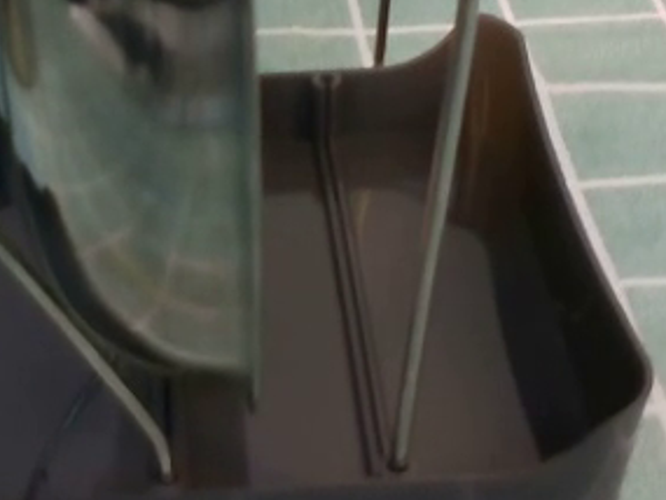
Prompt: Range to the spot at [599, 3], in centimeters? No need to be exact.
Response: 49

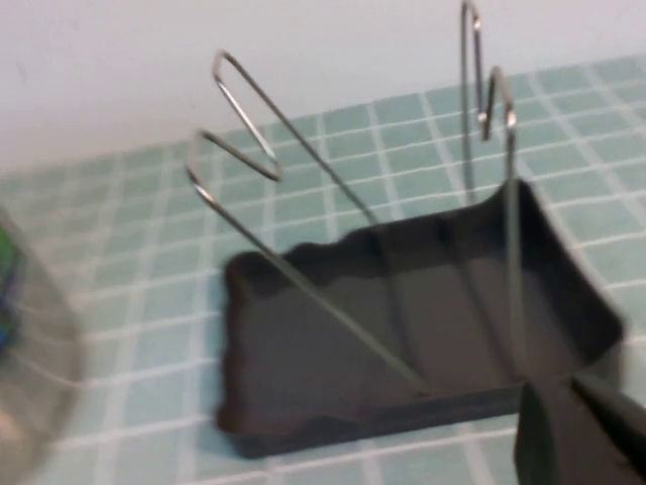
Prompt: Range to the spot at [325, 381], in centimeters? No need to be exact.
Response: 35

